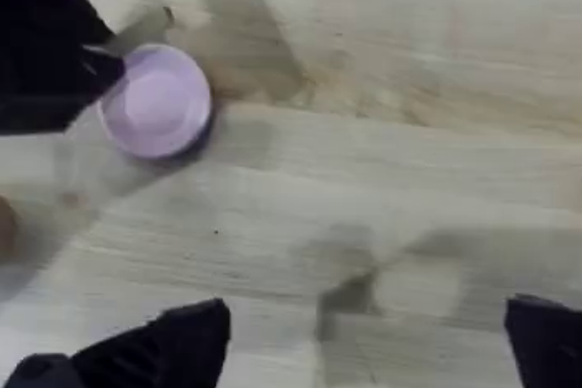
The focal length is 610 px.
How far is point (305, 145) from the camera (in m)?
0.43
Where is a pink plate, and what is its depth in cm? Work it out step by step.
Pixel: (153, 107)
Edge pixels: (130, 154), (186, 56)
Size in pixels = √((186 - 130)² + (154 - 56)²) = 113 px
True size ≈ 7.9 cm
Distance from the camera = focal length × true size / size in pixels = 610 × 7.9 / 113 = 42.6 cm
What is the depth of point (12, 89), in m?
0.26
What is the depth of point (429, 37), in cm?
42.9
